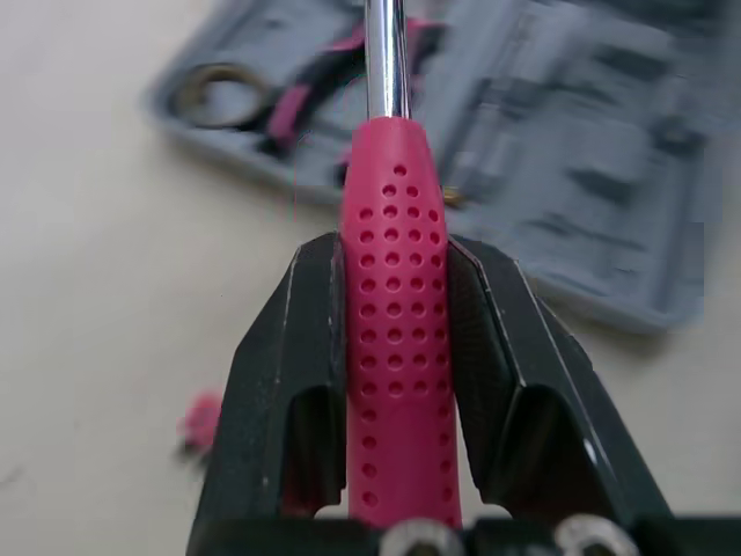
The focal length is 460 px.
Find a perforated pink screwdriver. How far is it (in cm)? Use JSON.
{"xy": [402, 466], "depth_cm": 7.9}
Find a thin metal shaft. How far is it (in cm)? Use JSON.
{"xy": [387, 72], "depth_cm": 10.0}
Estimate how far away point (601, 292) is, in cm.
18.3
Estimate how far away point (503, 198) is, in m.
0.21
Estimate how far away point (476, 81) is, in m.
0.25
